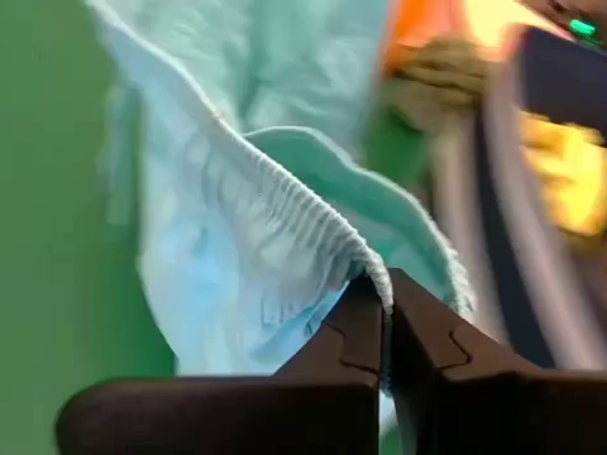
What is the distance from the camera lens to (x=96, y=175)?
1.317 ft

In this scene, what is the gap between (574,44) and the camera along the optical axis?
0.374 m

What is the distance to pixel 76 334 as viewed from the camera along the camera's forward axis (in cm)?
33.7

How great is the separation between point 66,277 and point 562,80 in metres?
0.506

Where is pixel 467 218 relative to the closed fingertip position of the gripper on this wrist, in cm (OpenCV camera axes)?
(14.4, -2.8, 28.8)

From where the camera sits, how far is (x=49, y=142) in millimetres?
398

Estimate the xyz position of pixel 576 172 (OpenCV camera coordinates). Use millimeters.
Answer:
(262, -53, 374)

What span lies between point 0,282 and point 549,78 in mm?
531

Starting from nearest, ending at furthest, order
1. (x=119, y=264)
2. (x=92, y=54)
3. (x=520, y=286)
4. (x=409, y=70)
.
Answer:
(x=520, y=286)
(x=119, y=264)
(x=92, y=54)
(x=409, y=70)

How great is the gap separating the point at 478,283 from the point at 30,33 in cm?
50.9

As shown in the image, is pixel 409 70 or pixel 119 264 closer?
pixel 119 264

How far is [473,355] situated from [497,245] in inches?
11.90

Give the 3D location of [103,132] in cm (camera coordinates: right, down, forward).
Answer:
(-19.8, -9.5, 42.4)

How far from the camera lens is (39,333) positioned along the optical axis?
32.8 centimetres

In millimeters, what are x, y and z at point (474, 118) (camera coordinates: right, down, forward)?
(181, -116, 420)

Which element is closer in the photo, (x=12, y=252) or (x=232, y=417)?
(x=232, y=417)

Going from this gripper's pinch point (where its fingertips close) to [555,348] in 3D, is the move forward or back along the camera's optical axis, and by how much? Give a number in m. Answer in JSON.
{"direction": "forward", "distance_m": 0.156}

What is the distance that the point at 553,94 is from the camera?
420mm

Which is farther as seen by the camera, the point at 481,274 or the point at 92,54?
the point at 92,54

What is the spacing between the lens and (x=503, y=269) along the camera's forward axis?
321mm

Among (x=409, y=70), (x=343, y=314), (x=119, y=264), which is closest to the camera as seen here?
(x=343, y=314)

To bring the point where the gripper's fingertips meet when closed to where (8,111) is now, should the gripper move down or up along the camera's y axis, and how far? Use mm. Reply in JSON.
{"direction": "up", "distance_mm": 124}

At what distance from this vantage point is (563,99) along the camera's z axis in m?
0.424

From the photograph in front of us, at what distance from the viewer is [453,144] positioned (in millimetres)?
473

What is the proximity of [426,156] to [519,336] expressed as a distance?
38.3 cm

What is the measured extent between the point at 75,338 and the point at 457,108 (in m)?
0.518

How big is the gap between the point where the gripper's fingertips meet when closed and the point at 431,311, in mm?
31
